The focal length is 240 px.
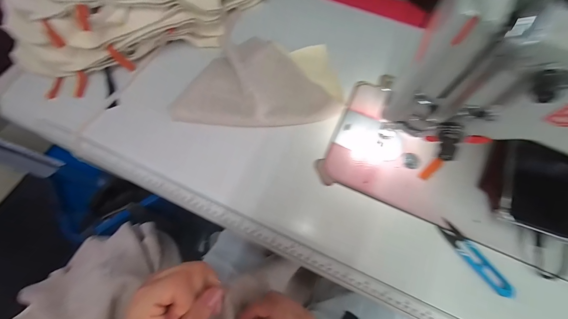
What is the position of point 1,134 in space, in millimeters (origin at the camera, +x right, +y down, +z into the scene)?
(-485, -43, 414)

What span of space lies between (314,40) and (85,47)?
0.35m

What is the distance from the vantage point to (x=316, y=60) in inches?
15.92

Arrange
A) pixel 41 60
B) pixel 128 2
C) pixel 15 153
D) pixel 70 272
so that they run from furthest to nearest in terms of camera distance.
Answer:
1. pixel 70 272
2. pixel 15 153
3. pixel 41 60
4. pixel 128 2

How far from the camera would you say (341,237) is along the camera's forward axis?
1.050 ft

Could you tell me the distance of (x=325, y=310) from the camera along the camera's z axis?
1.459 feet

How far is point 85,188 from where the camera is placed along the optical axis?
0.84 metres

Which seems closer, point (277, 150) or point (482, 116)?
point (482, 116)

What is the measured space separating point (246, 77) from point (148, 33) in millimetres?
164

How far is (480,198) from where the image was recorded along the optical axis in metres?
0.32

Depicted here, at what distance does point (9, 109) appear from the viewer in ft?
1.33

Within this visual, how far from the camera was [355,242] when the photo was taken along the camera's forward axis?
317mm

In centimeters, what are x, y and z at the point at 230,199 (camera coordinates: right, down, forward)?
(-7.4, 5.6, 33.6)

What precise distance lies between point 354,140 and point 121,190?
2.727 ft

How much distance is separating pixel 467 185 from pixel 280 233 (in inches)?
10.47

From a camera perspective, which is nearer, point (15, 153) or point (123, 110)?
point (123, 110)

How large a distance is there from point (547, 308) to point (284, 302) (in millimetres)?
378

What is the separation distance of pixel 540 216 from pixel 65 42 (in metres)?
0.67

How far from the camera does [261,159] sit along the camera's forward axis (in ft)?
1.14

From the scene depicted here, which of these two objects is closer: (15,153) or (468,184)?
(468,184)

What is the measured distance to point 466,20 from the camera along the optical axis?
0.15 meters

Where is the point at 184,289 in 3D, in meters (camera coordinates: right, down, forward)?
(-0.092, 0.121, 0.223)

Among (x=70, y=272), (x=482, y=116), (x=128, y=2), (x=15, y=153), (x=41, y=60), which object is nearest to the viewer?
(x=482, y=116)
